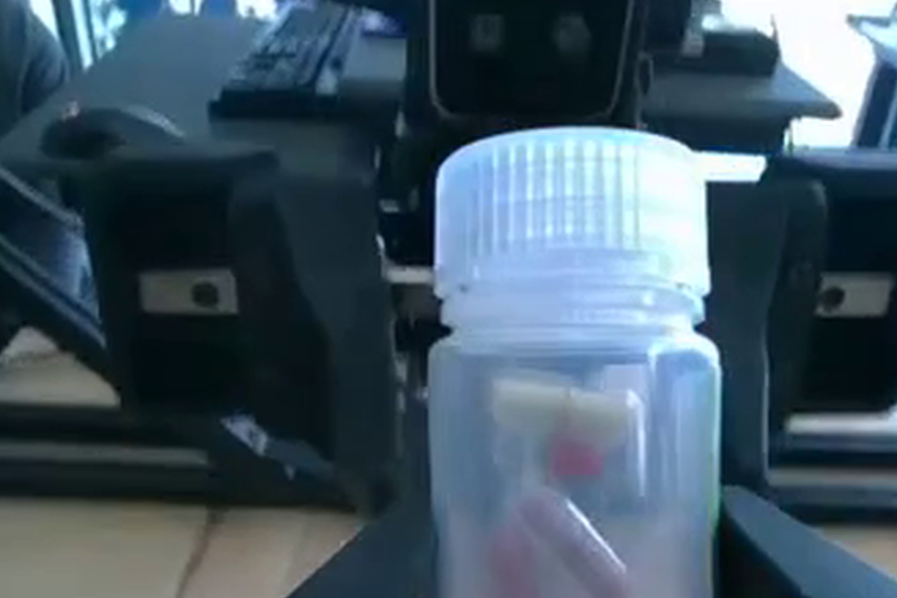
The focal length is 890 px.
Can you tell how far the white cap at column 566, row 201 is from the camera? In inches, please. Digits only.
3.7
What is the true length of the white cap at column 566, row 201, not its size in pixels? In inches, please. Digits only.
1.2
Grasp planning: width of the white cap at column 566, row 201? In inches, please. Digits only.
0.6
